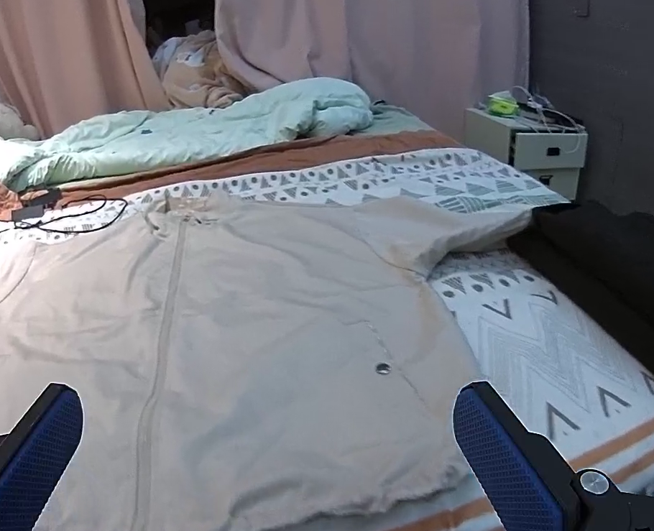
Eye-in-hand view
Give the depth of the surface at (589, 338) relative to the camera. Give it in millimeters. Number only.

482

Which of the two, the bedside cabinet at (527, 141) or the surface at (507, 189), is further from the camera?

bedside cabinet at (527, 141)

The surface at (411, 417) further away than the surface at (236, 287)?

No.

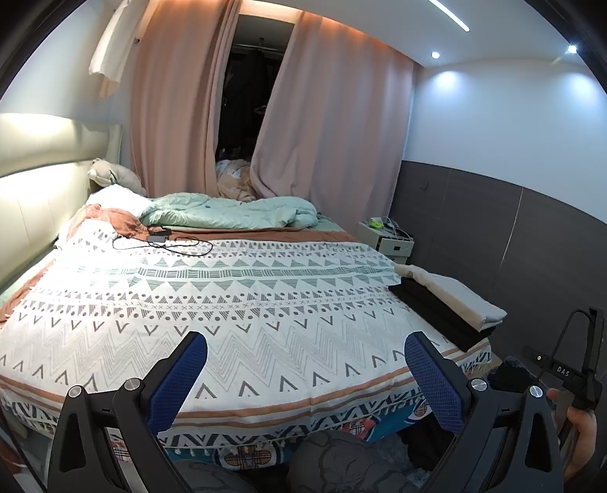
Give the depth of the patterned bedspread at (224, 304) relative to the camera. Give it in millimeters. Number only.

654

Which of the two, the surface at (292, 291) or the surface at (471, 147), is further from the camera?

surface at (471, 147)

The surface at (390, 370) further away than the surface at (159, 232)?

No.

